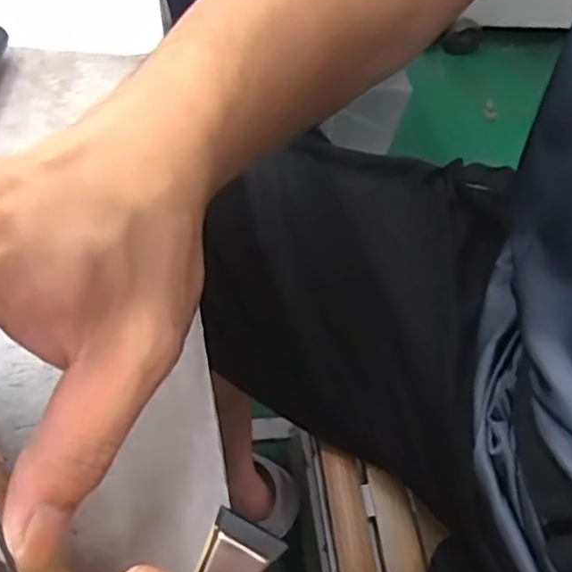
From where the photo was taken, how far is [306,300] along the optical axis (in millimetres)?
540

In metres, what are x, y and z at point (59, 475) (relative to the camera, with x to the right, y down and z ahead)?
(-0.060, 0.050, 0.169)

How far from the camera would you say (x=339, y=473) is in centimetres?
54.7

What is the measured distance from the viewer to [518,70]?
151.6cm

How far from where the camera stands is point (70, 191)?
17.0cm

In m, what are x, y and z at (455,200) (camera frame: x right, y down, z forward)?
(0.117, -0.061, 0.483)

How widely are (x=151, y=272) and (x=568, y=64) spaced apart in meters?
0.24

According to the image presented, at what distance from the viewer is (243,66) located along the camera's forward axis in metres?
0.23

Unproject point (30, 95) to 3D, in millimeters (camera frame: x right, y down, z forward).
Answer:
(-135, -100, 337)

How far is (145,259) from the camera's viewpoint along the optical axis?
0.595ft

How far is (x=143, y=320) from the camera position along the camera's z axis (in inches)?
7.02

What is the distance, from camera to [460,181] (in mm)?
483

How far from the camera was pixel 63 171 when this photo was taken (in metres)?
0.18

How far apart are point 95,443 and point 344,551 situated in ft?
1.28
